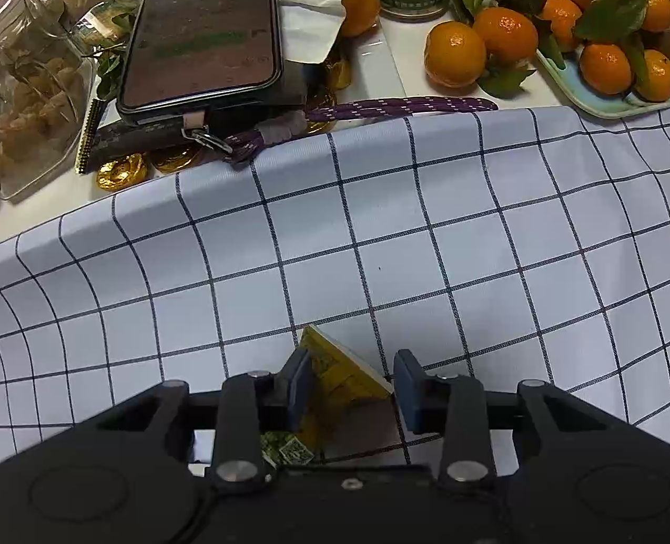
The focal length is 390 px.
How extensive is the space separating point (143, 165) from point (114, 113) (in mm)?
54

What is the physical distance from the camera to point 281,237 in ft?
0.692

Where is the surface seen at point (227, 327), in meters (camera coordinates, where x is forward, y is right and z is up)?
(0.206, -0.058, -0.030)

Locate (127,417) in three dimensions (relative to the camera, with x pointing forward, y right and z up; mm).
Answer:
(73, -46, -32)

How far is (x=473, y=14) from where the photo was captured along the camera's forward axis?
0.716 feet

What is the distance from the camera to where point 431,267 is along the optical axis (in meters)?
0.200

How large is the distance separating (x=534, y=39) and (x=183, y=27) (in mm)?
206

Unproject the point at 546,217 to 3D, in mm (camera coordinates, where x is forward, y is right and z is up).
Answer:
(197, 119, 31)

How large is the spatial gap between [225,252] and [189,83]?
0.095m

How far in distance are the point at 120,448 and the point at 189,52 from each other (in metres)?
0.168

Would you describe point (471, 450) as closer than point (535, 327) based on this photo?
Yes

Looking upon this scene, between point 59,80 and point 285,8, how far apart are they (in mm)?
199

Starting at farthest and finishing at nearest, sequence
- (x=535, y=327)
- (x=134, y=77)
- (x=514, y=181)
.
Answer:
(x=514, y=181)
(x=535, y=327)
(x=134, y=77)

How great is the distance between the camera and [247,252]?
21.2cm

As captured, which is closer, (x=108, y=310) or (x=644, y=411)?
(x=644, y=411)

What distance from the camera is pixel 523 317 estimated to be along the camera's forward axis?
18.6 centimetres

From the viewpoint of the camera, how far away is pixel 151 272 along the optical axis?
213 mm

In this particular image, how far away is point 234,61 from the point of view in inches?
6.03

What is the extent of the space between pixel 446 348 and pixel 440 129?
0.115 m

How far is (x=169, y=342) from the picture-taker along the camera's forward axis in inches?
8.21

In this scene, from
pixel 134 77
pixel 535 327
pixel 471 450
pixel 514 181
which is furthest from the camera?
pixel 514 181

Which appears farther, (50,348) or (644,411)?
(50,348)

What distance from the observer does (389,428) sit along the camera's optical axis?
182 mm
